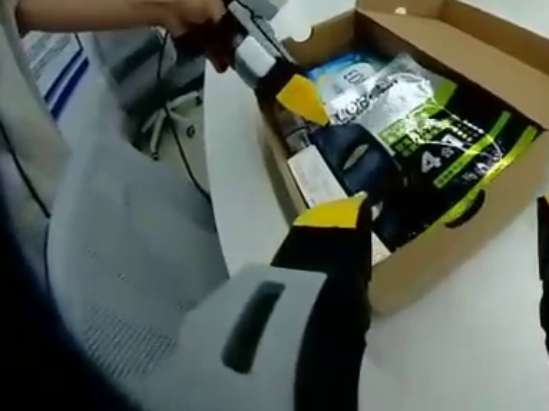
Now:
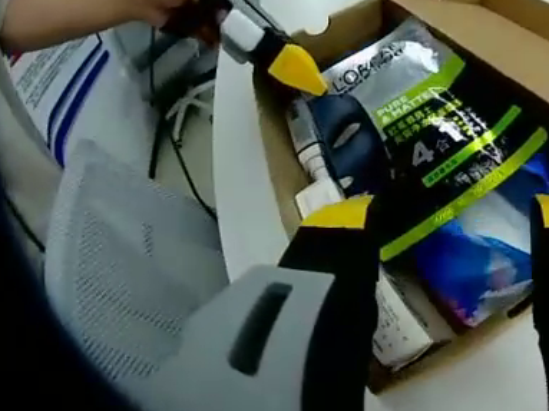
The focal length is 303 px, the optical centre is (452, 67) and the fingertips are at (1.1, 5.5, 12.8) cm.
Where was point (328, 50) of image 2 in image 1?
[311, 56]
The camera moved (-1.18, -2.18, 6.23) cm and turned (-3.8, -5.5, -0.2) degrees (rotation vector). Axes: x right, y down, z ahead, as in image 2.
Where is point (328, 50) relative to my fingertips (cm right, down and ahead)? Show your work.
Same point in image 1: (311, 56)
Lens distortion: too large to triangulate
Depth ≈ 30.1 cm
Right of the camera ≈ -13.0 cm
Down from the camera ≈ -1.8 cm
Offset = (right, down, depth) − fingertips = (-13.0, -1.8, 30.1) − (1.1, 5.5, 12.8) = (-14.1, -7.3, 17.3) cm
Between the fingers? no
